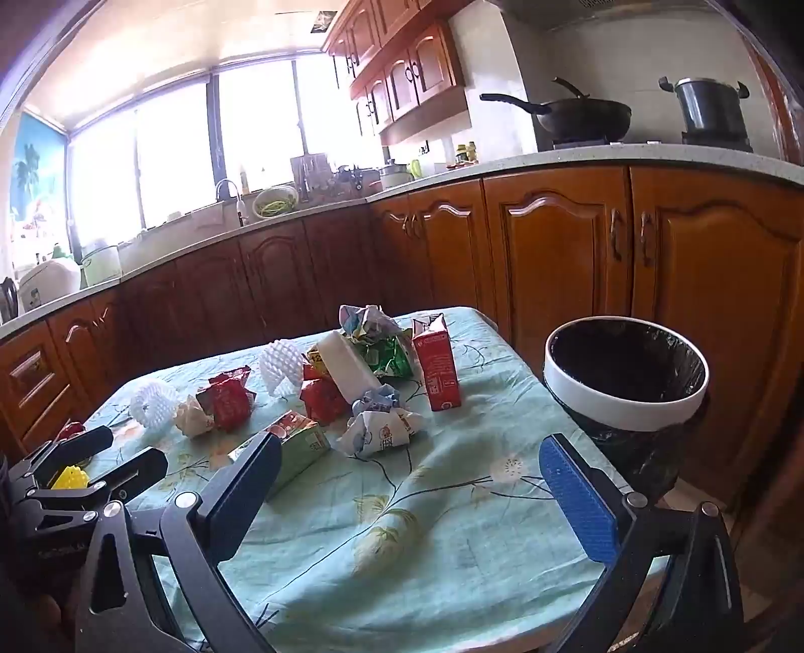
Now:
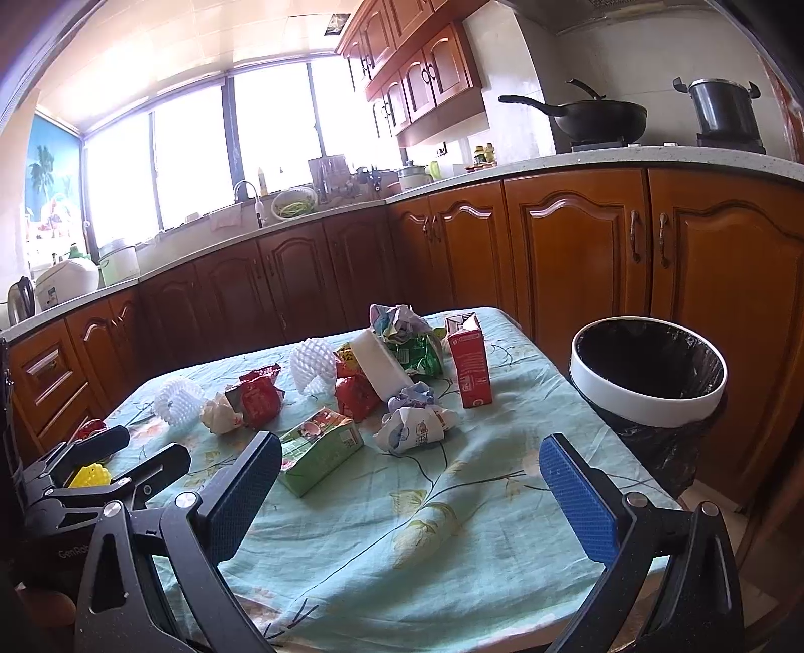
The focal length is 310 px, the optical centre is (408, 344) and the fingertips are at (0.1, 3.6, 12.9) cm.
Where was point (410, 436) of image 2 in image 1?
[374, 440]
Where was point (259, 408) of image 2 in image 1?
[230, 410]
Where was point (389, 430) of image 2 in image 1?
[352, 434]
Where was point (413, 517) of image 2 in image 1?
[374, 524]
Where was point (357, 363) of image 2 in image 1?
[323, 366]
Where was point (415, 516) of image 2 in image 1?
[376, 523]
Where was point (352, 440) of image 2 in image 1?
[318, 443]
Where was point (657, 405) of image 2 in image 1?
[634, 409]
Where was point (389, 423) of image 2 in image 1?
[353, 427]
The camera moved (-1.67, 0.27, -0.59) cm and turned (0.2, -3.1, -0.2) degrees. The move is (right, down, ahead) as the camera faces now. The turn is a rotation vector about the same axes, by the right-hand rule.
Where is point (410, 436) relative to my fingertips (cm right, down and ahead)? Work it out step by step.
In image 1: (374, 440)
Lens distortion: too large to triangulate
Depth by eye ≈ 24.7 cm
Right of the camera ≈ 0.2 cm
Down from the camera ≈ 7.5 cm
Offset = (right, down, depth) - fingertips = (0.2, 7.5, 24.7) - (0.1, 3.6, 12.9) = (0.1, 3.9, 11.8) cm
Between the fingers? no
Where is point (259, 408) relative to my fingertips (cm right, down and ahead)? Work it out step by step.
In image 1: (230, 410)
Lens distortion: too large to triangulate
Depth by eye ≈ 31.5 cm
Right of the camera ≈ -16.7 cm
Down from the camera ≈ 7.2 cm
Offset = (right, down, depth) - fingertips = (-16.7, 7.2, 31.5) - (0.1, 3.6, 12.9) = (-16.8, 3.6, 18.6) cm
Between the fingers? no
